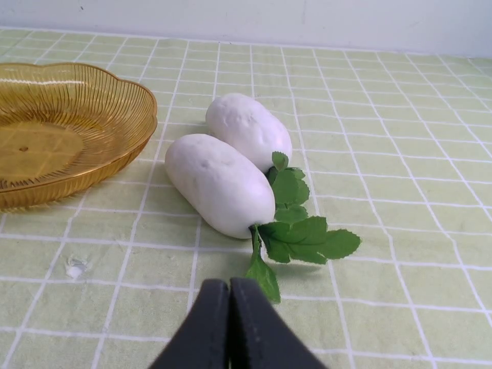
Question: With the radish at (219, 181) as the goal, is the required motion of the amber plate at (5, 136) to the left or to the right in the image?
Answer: right

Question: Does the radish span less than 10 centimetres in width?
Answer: yes

